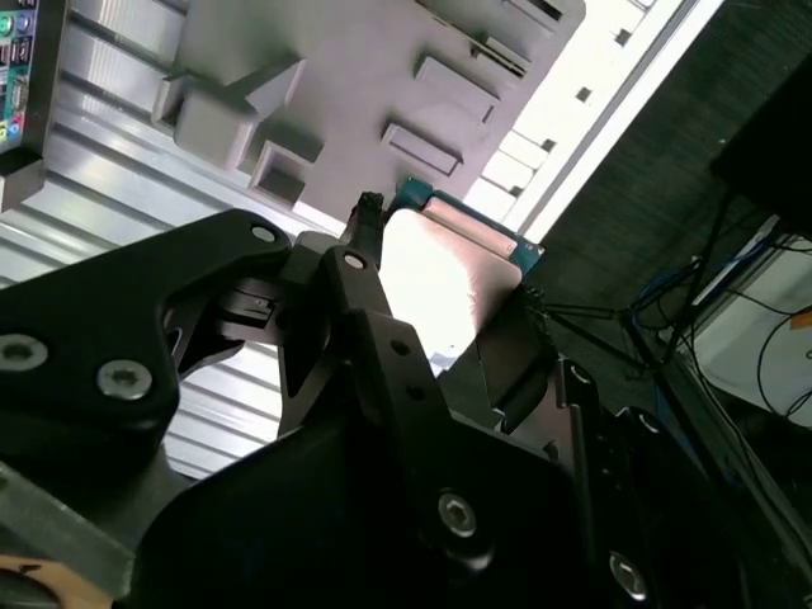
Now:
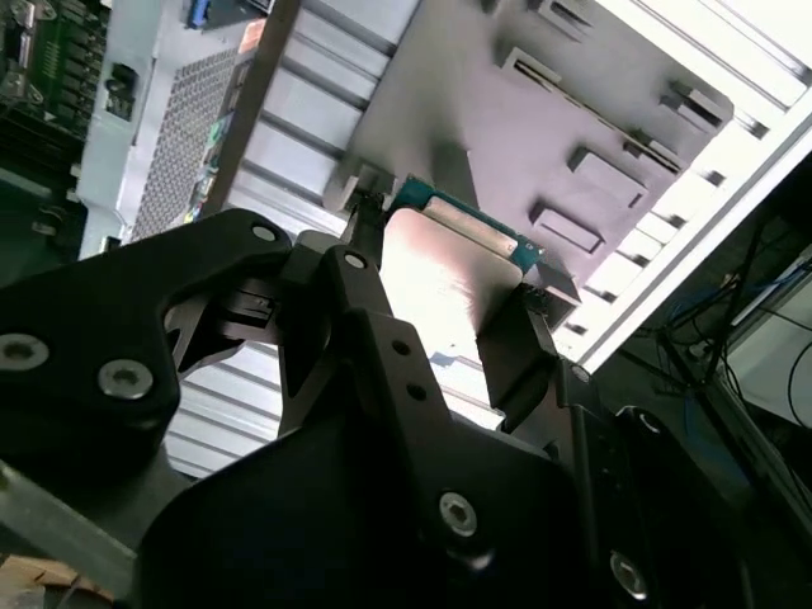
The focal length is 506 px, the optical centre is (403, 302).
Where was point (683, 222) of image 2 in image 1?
[553, 144]
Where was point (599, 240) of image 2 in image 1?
[456, 161]
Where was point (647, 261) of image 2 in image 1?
[521, 191]
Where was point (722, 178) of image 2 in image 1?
[589, 92]
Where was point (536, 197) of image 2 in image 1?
[386, 113]
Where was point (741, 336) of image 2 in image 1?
[707, 319]
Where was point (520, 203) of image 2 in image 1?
[371, 121]
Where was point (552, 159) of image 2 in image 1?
[397, 68]
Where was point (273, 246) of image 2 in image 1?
on the gripper
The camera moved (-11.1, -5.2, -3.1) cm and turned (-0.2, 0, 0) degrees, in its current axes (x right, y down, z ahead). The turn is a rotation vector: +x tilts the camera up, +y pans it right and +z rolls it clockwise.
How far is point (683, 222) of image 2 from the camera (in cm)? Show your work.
Match in image 1: (553, 144)
Lens distortion: small
Without the rotation = (553, 144) rotated by (0.2, 0, 0) degrees = (553, 142)
Disparity in x = 553 − 683 = -130 px
Pixels from centre = 553 − 403 = 150 px
Depth = (focal length × move right − pixels from centre × move ahead) / disparity = (506 × (-11.1) − 150 × (-3.1)) / (-130) = (-5616.6 − (-465)) / (-130) = -5151.6 / (-130) = 39.6 cm
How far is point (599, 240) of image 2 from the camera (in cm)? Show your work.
Match in image 1: (456, 161)
Lens distortion: small
Without the rotation = (456, 161) rotated by (0.2, 0, 0) degrees = (456, 159)
Disparity in x = 456 − 599 = -143 px
Pixels from centre = 456 − 403 = 53 px
Depth = (focal length × move right − pixels from centre × move ahead) / disparity = (506 × (-11.1) − 53 × (-3.1)) / (-143) = (-5616.6 − (-164.3)) / (-143) = -5452.3 / (-143) = 38.1 cm
